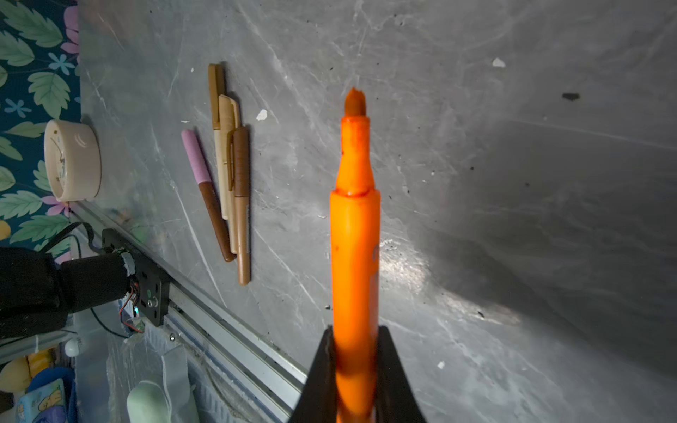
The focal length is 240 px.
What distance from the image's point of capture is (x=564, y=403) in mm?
118

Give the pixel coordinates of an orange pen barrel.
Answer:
[354,238]

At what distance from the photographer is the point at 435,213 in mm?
142

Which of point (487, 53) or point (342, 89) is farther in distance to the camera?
point (342, 89)

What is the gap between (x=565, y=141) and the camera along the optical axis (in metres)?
0.111

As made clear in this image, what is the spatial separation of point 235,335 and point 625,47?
1.120ft

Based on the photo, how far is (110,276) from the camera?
0.314m

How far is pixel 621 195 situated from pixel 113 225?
59.2cm

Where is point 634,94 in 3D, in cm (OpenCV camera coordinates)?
(11.8, -4.3, 9.9)

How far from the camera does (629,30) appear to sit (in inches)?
3.87

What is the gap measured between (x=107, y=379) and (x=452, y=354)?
61.1 cm

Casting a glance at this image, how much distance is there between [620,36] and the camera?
100 mm

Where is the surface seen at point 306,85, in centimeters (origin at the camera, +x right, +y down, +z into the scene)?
(-3.6, -8.5, 18.1)

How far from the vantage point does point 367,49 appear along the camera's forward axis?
155 millimetres

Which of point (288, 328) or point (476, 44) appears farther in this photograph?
point (288, 328)

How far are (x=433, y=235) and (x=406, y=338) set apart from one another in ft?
0.224

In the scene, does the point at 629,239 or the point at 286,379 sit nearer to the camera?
the point at 629,239

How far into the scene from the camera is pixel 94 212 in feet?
1.410
